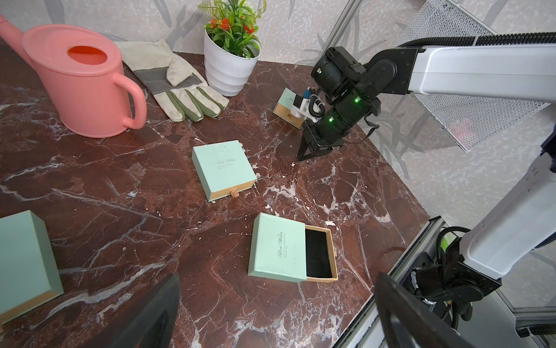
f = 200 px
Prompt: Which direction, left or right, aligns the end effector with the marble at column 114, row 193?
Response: Pretty sure it's left.

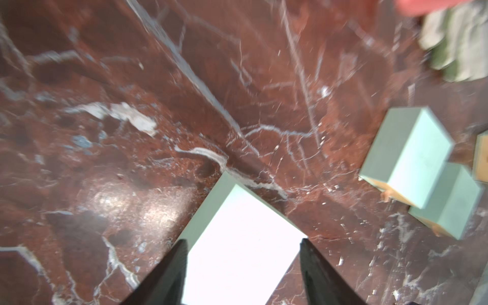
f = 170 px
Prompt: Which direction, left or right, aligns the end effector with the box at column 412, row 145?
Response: Pretty sure it's right.

